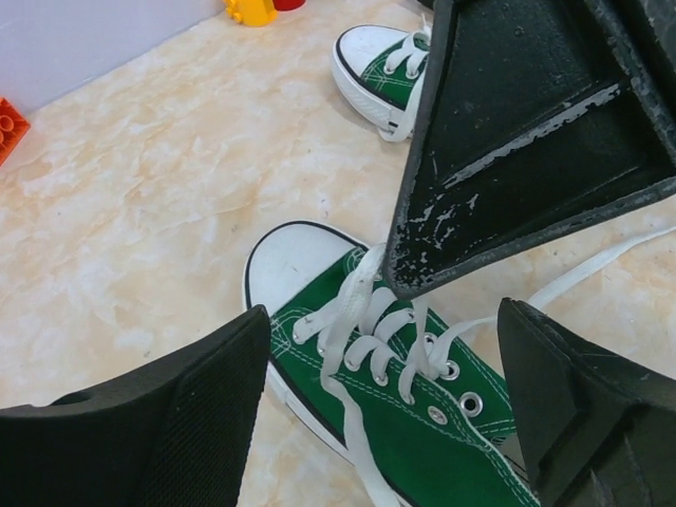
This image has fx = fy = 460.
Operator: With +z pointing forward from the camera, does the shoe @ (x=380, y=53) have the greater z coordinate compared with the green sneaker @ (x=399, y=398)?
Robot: yes
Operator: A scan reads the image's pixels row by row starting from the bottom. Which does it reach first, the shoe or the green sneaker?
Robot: the green sneaker
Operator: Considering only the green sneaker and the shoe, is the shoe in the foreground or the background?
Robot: the background
